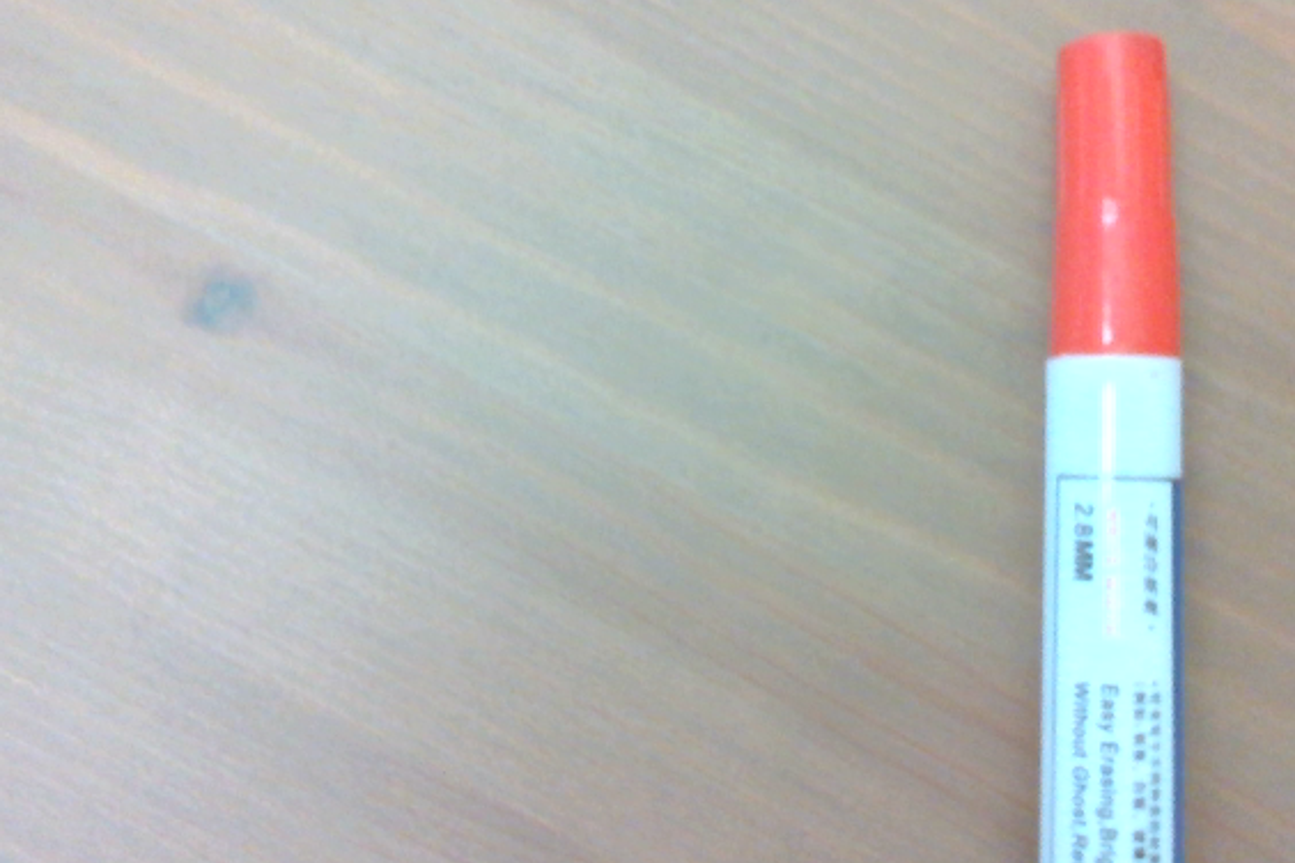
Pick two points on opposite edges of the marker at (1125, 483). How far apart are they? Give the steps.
Actual span ≈ 1.6 cm
Endpoints: (1045, 483), (1179, 483)
Span in the image = 1179 − 1045 = 134 px
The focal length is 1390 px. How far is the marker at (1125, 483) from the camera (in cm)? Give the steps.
Depth = focal length × actual span ÷ span in the image = 1390 × 1.6 ÷ 134 = 16.6 cm
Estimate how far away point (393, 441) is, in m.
0.180
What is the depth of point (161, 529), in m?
0.180
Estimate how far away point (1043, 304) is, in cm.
18.2
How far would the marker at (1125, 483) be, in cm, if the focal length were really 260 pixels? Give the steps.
Depth = focal length × actual span ÷ span in the image = 260 × 1.6 ÷ 134 = 3.1 cm
